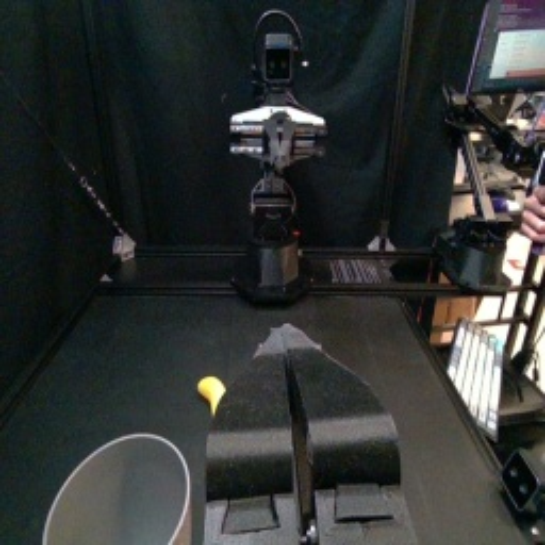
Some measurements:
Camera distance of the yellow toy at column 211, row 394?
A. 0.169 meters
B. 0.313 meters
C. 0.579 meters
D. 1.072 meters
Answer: C
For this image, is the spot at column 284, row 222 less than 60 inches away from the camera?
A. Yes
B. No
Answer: A
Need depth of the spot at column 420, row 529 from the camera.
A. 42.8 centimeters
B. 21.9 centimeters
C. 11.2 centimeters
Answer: A
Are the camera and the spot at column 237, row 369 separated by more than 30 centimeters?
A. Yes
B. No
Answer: A
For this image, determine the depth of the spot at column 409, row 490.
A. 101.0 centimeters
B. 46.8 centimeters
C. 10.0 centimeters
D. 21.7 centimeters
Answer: B
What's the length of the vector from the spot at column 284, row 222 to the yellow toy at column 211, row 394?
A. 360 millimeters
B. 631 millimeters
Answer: A
